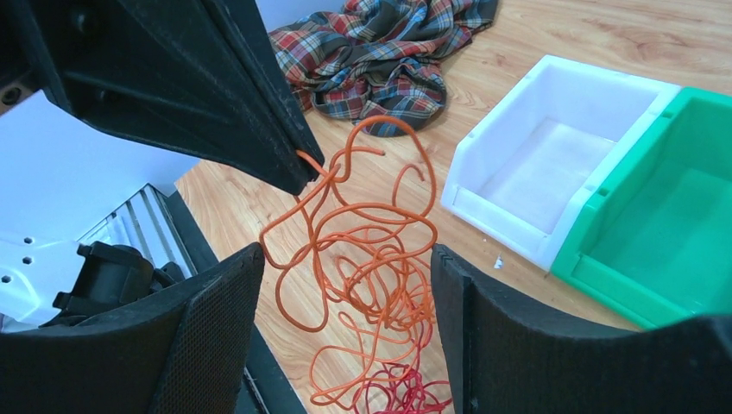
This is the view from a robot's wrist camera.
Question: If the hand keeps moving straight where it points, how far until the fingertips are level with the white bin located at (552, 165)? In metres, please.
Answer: 0.205 metres

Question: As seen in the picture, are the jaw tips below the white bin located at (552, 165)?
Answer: yes

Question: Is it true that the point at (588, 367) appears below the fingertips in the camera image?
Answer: yes

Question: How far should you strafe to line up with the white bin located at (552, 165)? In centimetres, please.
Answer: right 20.7 centimetres

